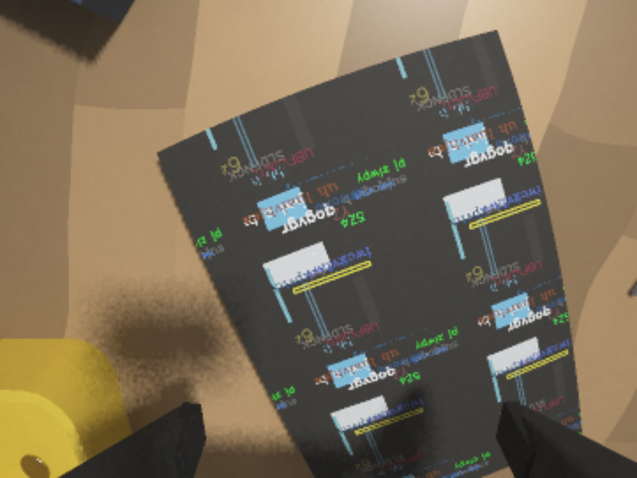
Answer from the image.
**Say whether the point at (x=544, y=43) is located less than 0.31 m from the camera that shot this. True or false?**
True

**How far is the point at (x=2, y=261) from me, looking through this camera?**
0.204 m

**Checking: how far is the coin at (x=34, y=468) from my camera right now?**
0.228 m

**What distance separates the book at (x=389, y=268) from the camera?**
0.198 m

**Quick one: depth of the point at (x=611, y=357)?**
0.224 m

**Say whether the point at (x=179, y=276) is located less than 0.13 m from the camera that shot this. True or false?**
False

